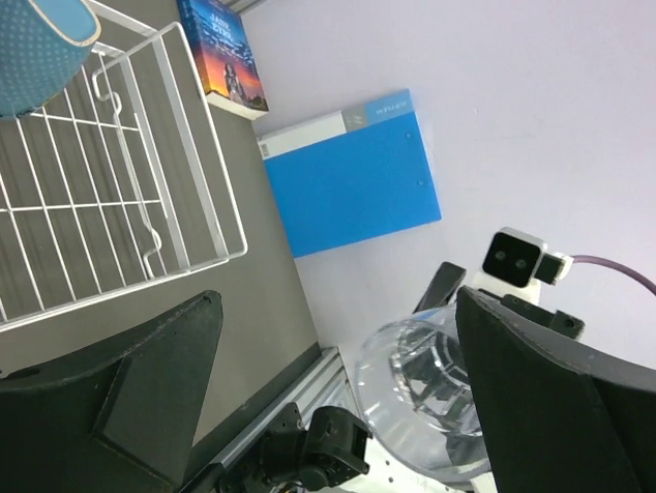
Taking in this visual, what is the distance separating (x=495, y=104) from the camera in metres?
0.673

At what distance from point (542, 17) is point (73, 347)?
78.1cm

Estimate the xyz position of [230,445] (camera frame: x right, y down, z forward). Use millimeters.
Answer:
(-125, 255, 515)

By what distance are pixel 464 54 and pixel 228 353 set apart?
610 mm

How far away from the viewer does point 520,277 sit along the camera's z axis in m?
0.341

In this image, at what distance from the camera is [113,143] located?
476 mm

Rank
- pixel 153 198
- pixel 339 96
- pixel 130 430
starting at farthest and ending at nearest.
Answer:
1. pixel 339 96
2. pixel 153 198
3. pixel 130 430

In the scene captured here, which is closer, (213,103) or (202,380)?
(202,380)

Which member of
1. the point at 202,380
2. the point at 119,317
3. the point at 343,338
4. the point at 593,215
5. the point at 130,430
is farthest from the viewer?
the point at 343,338

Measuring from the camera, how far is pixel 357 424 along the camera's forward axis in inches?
20.42

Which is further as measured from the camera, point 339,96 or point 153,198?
point 339,96

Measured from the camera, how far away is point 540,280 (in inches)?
13.47

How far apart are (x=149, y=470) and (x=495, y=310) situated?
9.9cm

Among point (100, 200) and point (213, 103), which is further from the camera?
point (213, 103)

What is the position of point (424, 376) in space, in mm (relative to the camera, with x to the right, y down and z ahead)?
(52, 70, 217)

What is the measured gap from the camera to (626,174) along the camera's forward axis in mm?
624

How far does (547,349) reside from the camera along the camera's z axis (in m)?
0.087

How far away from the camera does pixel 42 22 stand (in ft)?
0.883

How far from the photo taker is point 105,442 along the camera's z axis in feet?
0.255

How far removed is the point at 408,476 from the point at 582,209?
19.48 inches

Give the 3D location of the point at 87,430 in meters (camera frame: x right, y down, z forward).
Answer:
(-0.043, 0.033, 0.073)

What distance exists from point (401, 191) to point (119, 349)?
0.672 meters

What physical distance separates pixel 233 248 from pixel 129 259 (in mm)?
191
